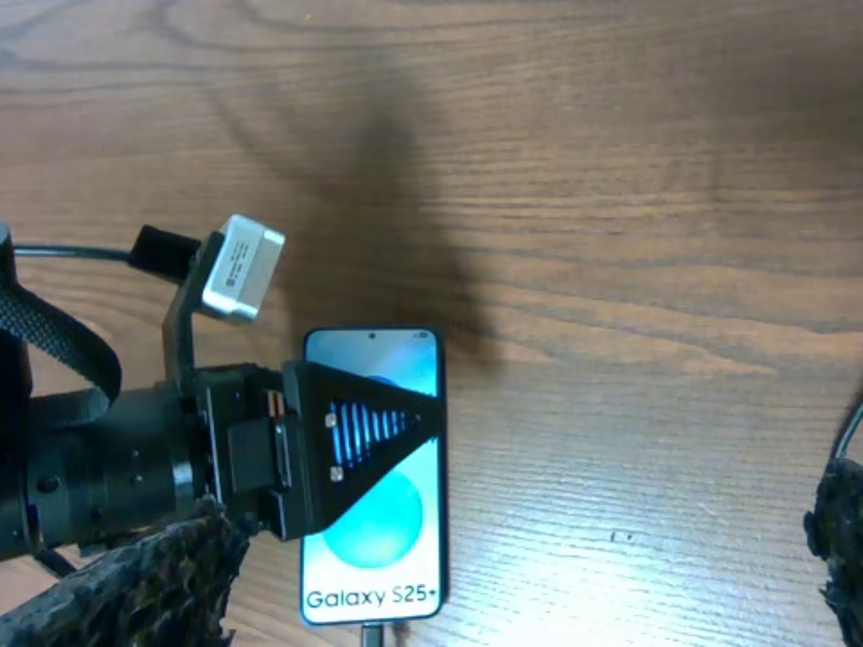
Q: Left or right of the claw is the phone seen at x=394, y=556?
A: left
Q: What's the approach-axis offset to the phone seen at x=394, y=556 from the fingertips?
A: 15.0 cm
